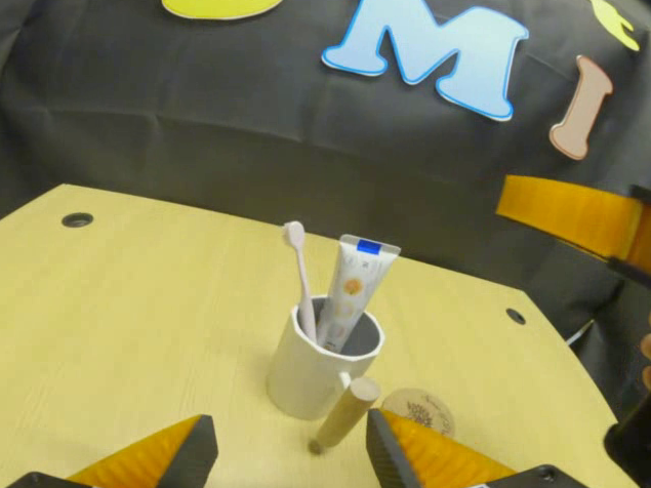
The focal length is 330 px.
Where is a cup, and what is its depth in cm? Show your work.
Pixel: (310, 372)
Edges: (278, 345), (361, 375)
Apparent size = √((361 - 278)² + (375 - 345)²) = 88 px
Physical size ≈ 7.8 cm
Distance from the camera = focal length × physical size / apparent size = 330 × 7.8 / 88 = 29.2 cm
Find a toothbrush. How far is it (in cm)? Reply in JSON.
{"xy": [291, 232], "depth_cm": 25.8}
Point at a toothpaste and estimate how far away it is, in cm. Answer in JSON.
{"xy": [364, 254], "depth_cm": 24.8}
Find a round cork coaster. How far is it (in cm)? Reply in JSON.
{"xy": [410, 403], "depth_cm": 35.9}
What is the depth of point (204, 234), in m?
0.573
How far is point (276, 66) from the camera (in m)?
0.477
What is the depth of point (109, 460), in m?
0.090
